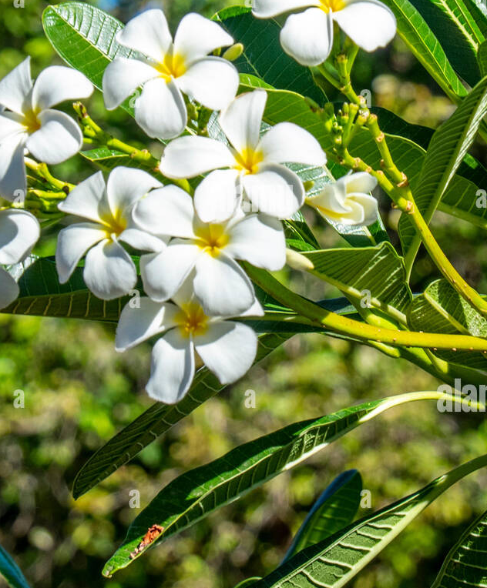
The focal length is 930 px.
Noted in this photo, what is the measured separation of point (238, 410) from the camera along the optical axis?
3101mm

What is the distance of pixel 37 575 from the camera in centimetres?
334

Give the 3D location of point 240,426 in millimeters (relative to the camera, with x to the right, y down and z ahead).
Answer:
(-11, 432, 3071)

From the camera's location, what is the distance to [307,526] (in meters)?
1.05

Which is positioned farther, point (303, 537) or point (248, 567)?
point (248, 567)

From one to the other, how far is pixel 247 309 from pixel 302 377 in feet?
8.23

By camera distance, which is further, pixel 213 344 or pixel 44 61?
pixel 44 61

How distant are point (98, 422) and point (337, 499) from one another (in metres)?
2.20

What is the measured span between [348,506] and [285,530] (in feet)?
7.51

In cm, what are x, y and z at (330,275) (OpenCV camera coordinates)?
(6, -1, 66)

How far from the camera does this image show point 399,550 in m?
2.96

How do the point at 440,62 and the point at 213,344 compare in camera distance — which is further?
the point at 440,62

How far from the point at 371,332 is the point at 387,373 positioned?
2412 mm

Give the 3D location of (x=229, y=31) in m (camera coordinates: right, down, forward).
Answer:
(-0.01, -0.25, 0.85)

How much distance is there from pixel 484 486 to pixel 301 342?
743mm

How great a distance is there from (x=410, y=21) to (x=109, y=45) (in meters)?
0.27

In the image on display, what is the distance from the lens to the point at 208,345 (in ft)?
1.89

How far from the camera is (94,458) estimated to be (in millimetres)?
854

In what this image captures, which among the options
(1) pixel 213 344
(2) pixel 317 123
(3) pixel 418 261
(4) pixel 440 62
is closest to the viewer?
(1) pixel 213 344

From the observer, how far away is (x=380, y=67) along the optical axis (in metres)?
3.25

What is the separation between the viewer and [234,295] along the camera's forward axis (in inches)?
21.4

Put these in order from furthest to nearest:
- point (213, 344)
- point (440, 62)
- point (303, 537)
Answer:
point (303, 537) → point (440, 62) → point (213, 344)

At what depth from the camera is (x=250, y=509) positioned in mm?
3119
